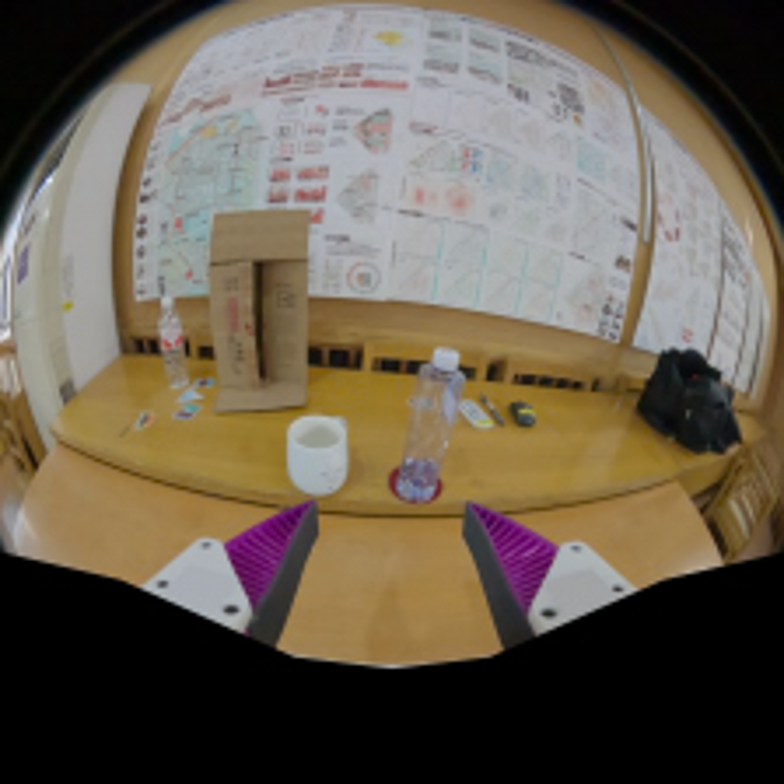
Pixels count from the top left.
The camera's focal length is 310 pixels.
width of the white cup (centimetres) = 8.2
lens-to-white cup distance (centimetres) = 38.2
